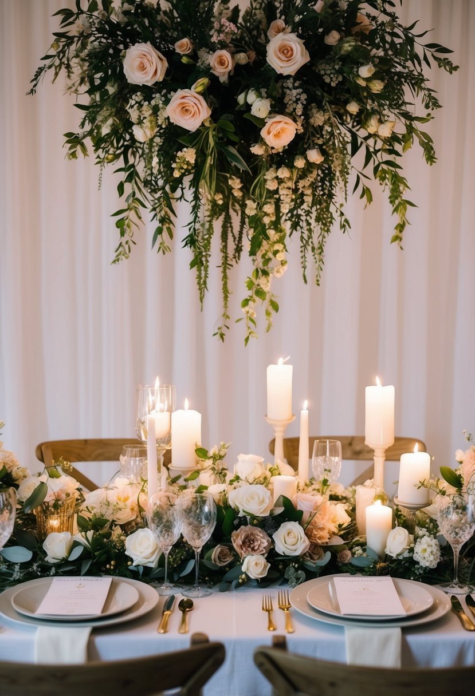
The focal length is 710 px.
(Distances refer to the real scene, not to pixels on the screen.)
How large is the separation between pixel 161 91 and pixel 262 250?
0.48 metres

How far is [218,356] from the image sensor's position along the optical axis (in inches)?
145

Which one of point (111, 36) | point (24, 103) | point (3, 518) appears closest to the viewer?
point (3, 518)

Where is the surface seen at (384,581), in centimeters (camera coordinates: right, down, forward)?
(31, 50, 151)

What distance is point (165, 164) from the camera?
5.94ft

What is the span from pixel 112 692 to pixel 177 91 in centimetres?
125

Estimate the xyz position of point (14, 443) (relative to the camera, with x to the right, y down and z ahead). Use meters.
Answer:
(-1.13, 0.48, 3.56)

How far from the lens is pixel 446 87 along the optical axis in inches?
143

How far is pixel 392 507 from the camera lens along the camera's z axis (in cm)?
178

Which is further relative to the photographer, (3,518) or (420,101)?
(420,101)

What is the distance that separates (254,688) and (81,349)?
8.43 ft

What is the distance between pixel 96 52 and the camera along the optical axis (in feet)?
5.83

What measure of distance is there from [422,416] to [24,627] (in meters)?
2.76

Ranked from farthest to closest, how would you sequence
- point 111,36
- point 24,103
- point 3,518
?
point 24,103, point 111,36, point 3,518

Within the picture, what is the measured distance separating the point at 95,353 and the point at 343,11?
7.72 ft

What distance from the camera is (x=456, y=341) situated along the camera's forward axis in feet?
12.2

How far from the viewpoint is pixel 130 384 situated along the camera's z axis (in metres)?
3.63

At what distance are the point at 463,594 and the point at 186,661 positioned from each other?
737 millimetres

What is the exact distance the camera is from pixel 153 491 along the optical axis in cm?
167

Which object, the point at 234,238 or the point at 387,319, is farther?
the point at 387,319

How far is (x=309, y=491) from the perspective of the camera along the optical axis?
183cm

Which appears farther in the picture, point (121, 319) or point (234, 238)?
point (121, 319)

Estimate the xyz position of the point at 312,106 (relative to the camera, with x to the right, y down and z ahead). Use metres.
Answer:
(0.19, -0.60, 1.75)
